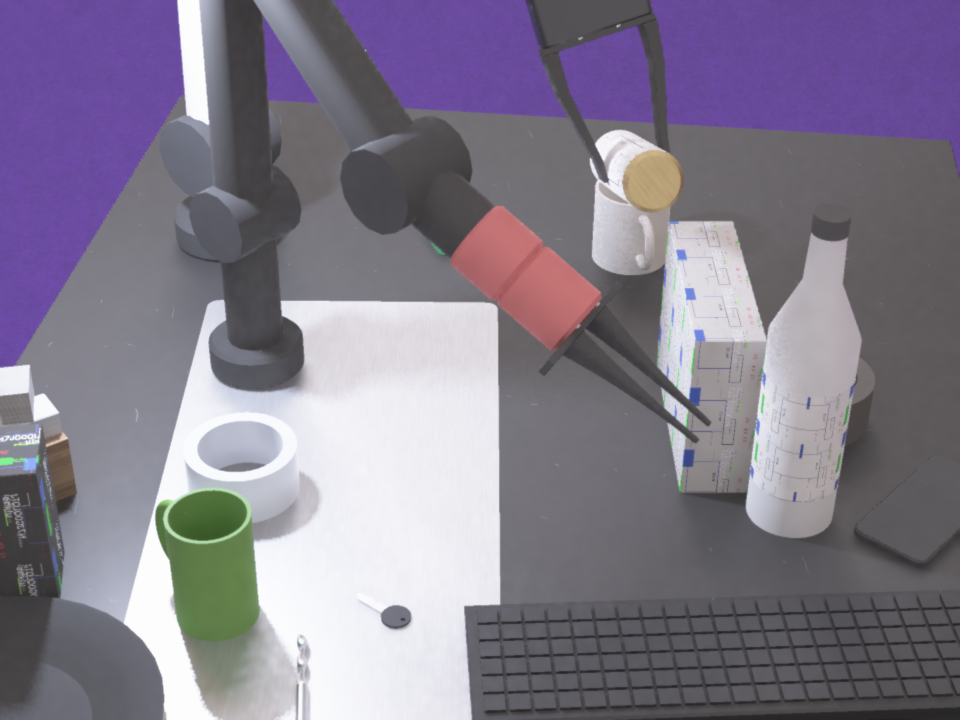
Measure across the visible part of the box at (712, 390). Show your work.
True span ≈ 25.7 cm
Edges: (712, 222), (712, 492)
Apparent span = 492 - 222 = 270 px
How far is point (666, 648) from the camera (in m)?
1.299
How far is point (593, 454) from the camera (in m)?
1.533
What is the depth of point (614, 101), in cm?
385.9
